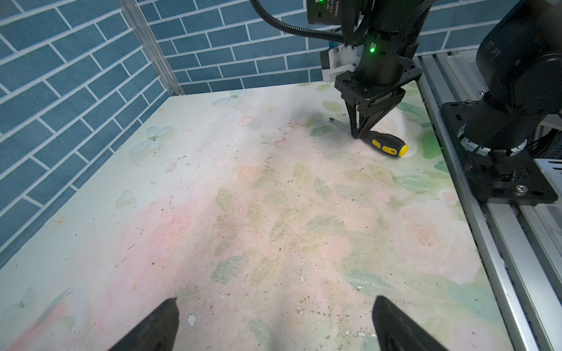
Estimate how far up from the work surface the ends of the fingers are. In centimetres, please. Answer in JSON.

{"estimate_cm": 14.3}

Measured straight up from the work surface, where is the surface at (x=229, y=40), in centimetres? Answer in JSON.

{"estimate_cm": 10.2}

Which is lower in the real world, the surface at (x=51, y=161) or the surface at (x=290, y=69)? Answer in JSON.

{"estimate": "surface at (x=290, y=69)"}

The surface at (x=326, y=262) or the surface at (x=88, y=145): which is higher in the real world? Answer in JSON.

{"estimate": "surface at (x=88, y=145)"}

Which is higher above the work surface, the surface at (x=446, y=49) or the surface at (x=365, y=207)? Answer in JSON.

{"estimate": "surface at (x=446, y=49)"}

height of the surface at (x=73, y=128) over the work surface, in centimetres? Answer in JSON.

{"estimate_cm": 7.8}

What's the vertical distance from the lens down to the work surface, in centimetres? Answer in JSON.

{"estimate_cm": 24.5}

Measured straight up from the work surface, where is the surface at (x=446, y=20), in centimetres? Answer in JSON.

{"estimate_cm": 7.2}

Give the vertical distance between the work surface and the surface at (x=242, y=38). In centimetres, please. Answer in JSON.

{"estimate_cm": 10.2}

